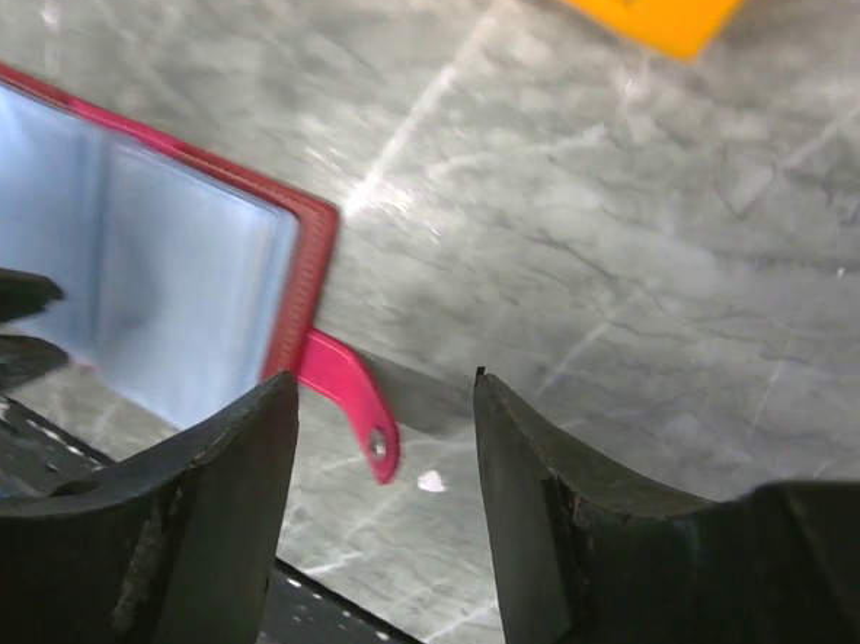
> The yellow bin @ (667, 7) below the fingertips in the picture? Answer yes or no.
No.
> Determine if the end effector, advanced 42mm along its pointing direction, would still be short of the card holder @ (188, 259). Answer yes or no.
Yes.
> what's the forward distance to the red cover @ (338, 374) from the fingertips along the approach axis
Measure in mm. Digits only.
24
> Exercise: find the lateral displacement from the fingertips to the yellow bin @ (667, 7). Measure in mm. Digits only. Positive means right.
48
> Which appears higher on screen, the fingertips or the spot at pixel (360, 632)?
The fingertips.
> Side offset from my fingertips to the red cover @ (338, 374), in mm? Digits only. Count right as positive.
-17
